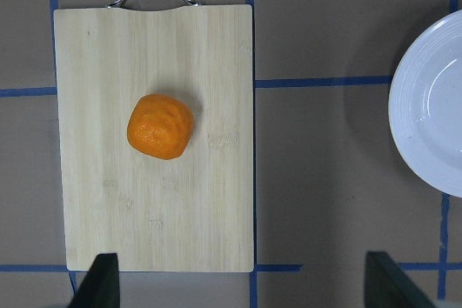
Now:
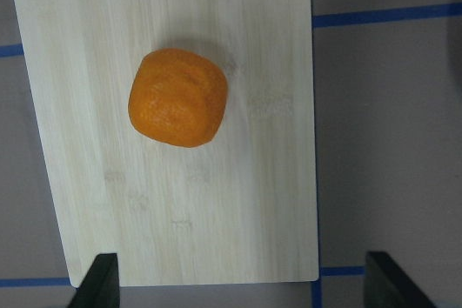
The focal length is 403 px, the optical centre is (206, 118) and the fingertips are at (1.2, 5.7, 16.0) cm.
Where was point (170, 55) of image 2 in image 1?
[157, 97]
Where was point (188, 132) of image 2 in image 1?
[164, 146]
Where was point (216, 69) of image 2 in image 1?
[186, 108]
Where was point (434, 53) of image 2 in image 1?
[335, 109]
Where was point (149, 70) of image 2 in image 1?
[142, 106]
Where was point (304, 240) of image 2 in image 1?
[243, 239]
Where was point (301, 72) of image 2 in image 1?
[245, 116]
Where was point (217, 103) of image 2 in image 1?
[185, 129]
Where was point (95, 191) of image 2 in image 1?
[95, 194]
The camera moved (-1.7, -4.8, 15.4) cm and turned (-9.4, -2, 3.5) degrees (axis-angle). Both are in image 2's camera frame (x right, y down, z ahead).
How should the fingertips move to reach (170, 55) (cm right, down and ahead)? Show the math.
Same point in image 1: (157, 97)
Lens distortion: small, but the point shifts too little to triangulate reliably
Depth ≈ 29.8 cm
Right of the camera = (x − centre x) × depth / focal length = (170 − 206) × 29.8 / 403 = -2.7 cm
Down from the camera = (y − centre y) × depth / focal length = (55 − 118) × 29.8 / 403 = -4.7 cm
Offset = (right, down, depth) − fingertips = (-2.7, -4.7, 29.8) − (1.2, 5.7, 16.0) = (-3.9, -10.4, 13.8) cm
Between the fingers? no
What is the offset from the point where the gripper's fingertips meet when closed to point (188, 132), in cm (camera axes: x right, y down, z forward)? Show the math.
Same point in image 1: (164, 146)
Lens distortion: small
Without the rotation = (164, 146) rotated by (9.4, 2, -3.5) degrees = (178, 82)
Parallax in y = 82 − 132 = -50 px
Pixels from centre = 82 − 118 = -36 px
Depth = (focal length × move down − pixels from centre × move ahead) / parallax = (403 × (-4.8) − (-36) × 15.4) / (-50) = (-1934.4 − (-554.4)) / (-50) = -1380 / (-50) = 27.6 cm
Right of the camera = (x − centre x) × depth / focal length = (188 − 206) × 27.6 / 403 = -1.2 cm
Down from the camera = (y − centre y) × depth / focal length = (132 − 118) × 27.6 / 403 = 1.0 cm
Offset = (right, down, depth) − fingertips = (-1.2, 1.0, 27.6) − (1.2, 5.7, 16.0) = (-2.4, -4.7, 11.6) cm
Between the fingers? no
